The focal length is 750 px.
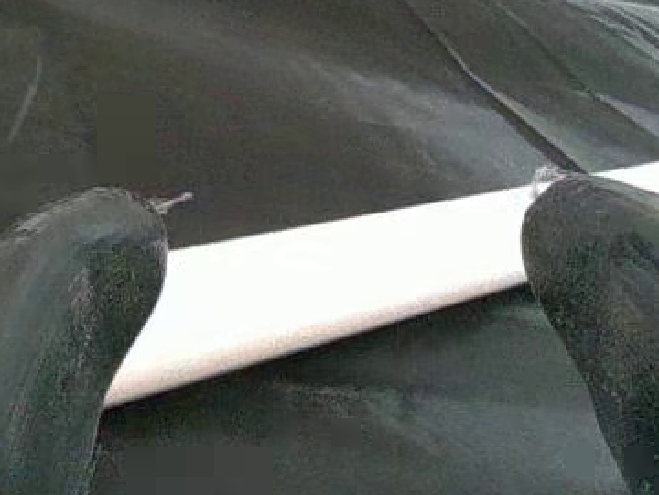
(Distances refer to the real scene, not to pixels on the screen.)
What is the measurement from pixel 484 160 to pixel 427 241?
0.142 metres

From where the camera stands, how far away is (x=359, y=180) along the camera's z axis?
350 millimetres

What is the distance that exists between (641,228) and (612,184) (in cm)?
1.3

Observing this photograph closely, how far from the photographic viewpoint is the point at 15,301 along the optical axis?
0.216ft

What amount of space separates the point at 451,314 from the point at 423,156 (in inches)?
4.14

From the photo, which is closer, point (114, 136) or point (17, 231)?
point (17, 231)

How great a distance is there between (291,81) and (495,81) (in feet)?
0.436

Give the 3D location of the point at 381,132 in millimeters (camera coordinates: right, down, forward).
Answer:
(27, -59, 383)

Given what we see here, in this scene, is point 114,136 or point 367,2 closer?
point 114,136

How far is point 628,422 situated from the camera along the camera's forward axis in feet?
0.265

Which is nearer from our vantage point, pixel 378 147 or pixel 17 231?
pixel 17 231

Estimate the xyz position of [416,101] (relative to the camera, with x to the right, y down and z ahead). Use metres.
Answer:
(0.048, -0.082, 0.416)

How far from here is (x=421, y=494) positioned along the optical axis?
24.9cm

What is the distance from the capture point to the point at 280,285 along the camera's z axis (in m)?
0.236

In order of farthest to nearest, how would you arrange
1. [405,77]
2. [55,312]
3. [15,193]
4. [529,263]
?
[405,77] → [15,193] → [529,263] → [55,312]

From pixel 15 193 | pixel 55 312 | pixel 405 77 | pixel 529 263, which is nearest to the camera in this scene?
pixel 55 312

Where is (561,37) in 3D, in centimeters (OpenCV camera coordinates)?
(15.6, -14.2, 50.2)

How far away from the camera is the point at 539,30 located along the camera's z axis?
1.655ft

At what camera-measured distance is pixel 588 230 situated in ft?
0.283

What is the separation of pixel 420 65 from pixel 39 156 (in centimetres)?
23.2

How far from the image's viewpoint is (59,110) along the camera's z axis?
13.70 inches

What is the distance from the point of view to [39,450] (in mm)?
64
